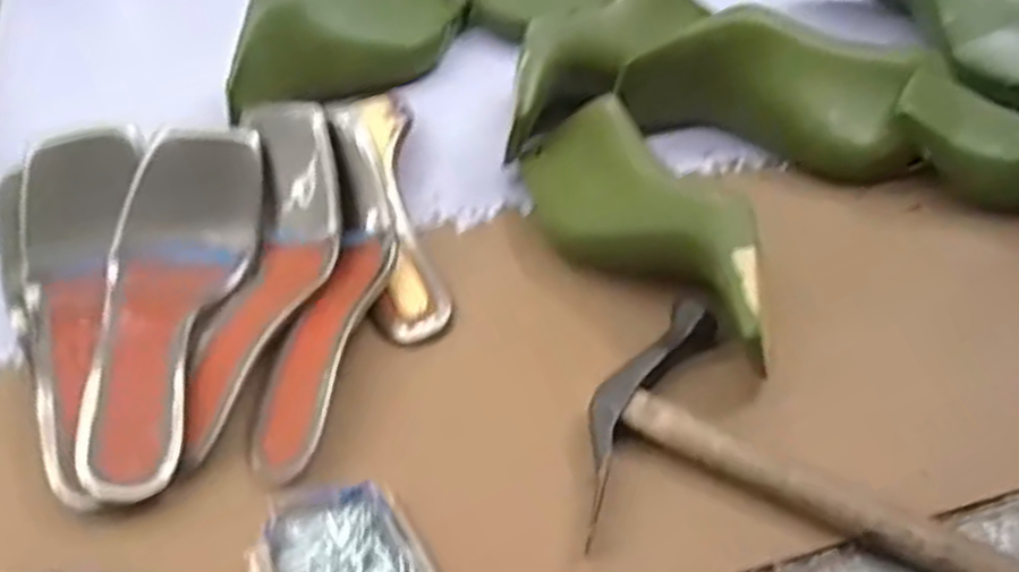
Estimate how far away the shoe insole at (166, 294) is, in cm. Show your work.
Opposite edges: (214, 131), (126, 506)
Real span ≈ 22.5 cm
Span in pixels = sqrt((214 - 126)^2 + (506 - 131)^2) = 385 px
Focal length ≈ 880 px
Distance = focal length * real span / span in pixels = 880 * 22.5 / 385 = 51.4 cm
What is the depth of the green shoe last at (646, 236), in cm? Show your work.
Opposite edges: (522, 160), (768, 356)
Real span ≈ 18.9 cm
Span in pixels = sqrt((768 - 522)^2 + (356 - 160)^2) = 315 px
Distance = focal length * real span / span in pixels = 880 * 18.9 / 315 = 52.8 cm
